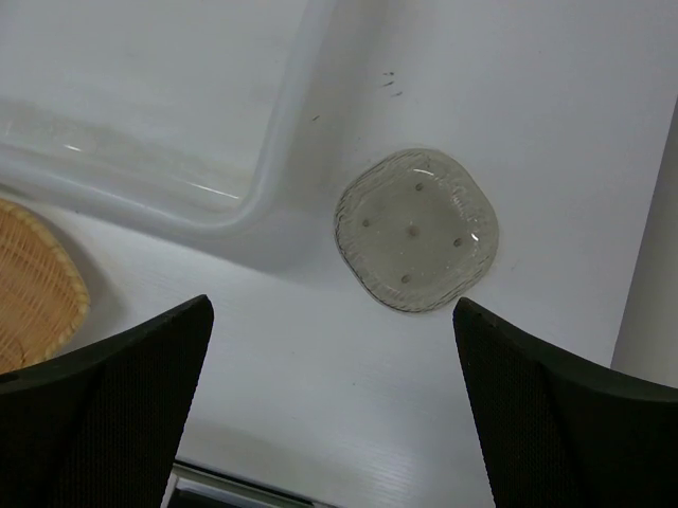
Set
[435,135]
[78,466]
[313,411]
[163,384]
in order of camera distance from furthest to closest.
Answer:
[435,135]
[313,411]
[163,384]
[78,466]

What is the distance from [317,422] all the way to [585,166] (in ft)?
1.19

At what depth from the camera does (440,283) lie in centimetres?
39.9

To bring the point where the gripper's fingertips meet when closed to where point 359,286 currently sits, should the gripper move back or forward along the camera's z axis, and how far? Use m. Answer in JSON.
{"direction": "forward", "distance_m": 0.246}

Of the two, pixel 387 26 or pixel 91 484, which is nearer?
pixel 91 484

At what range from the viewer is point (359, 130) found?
16.01 inches

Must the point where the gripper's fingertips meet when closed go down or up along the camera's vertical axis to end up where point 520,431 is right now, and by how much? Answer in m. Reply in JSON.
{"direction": "down", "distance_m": 0.020}

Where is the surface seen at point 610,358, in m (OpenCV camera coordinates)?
(0.256, 0.105, 0.402)

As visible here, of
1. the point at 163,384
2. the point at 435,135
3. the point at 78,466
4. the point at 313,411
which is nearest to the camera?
the point at 78,466

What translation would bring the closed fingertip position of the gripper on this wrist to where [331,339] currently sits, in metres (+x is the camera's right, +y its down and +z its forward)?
(-0.010, 0.063, 0.241)

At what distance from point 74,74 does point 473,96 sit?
38.8 centimetres

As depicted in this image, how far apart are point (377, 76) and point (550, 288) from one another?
269 mm

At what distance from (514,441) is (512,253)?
1.106 feet

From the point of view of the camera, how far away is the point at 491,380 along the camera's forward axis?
109 mm

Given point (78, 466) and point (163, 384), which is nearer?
point (78, 466)

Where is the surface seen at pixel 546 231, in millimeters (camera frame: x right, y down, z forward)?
(195, -20, 408)

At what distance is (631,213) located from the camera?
41.4 cm

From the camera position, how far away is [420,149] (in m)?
0.41

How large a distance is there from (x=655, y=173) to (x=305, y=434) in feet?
1.42

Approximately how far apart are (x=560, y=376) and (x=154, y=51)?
0.45 m

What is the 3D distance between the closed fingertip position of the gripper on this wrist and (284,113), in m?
0.17

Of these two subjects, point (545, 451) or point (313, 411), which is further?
point (313, 411)

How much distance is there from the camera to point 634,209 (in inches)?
16.32

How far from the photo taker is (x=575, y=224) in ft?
1.35

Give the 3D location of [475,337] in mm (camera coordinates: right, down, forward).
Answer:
(37, 25, 122)

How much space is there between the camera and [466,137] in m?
0.41

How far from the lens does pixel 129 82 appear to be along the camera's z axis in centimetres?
39.5
